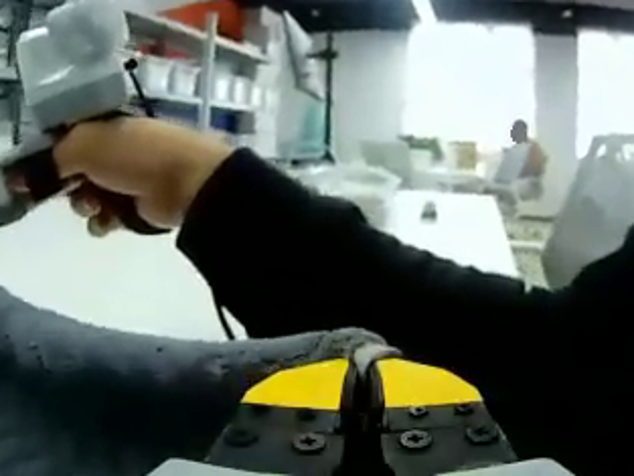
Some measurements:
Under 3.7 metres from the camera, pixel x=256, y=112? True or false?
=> False
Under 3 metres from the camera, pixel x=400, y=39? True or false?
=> False
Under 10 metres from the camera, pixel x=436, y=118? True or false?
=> True
